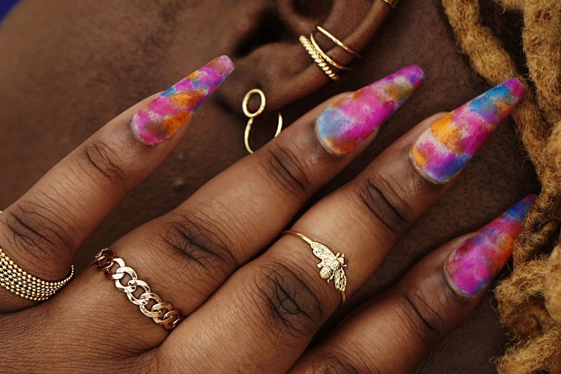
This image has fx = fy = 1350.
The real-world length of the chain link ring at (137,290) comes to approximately 2.3 centimetres.
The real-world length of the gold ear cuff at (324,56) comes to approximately 1.3 centimetres.
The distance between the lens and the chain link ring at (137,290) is 28.6 centimetres.
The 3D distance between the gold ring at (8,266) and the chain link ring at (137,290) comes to 2.8 centimetres.
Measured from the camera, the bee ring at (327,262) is 28.8 centimetres away.
